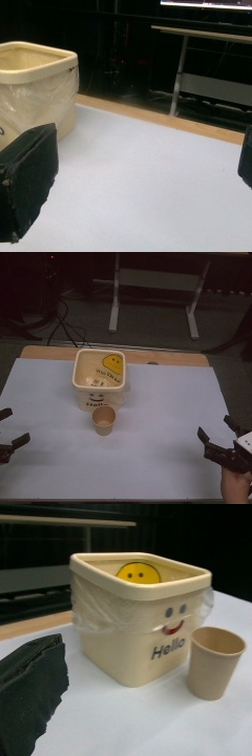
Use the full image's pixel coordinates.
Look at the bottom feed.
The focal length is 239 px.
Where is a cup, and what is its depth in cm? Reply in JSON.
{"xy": [214, 662], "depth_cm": 28.5}
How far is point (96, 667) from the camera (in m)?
0.36
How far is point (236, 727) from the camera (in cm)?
28.7
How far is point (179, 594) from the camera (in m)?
0.29
